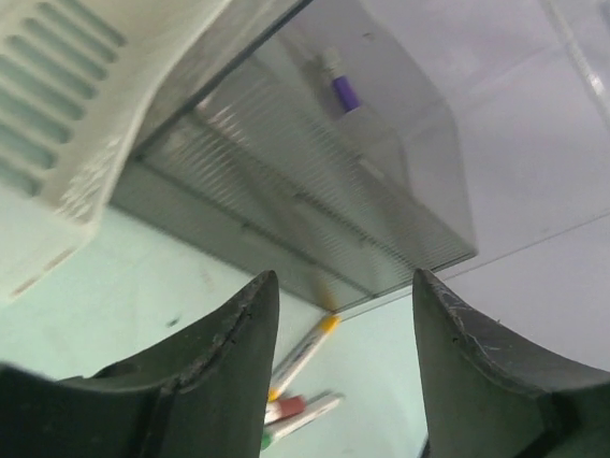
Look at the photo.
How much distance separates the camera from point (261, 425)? Its depth is about 11.7 cm.
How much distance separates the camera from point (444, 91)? Its depth is about 44.0 cm.
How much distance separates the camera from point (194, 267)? Its depth is about 35.3 cm.
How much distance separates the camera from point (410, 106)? Its depth is about 43.9 cm.
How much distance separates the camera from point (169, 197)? Its depth is about 30.6 cm.
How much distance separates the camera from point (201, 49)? Its depth is about 25.0 cm.
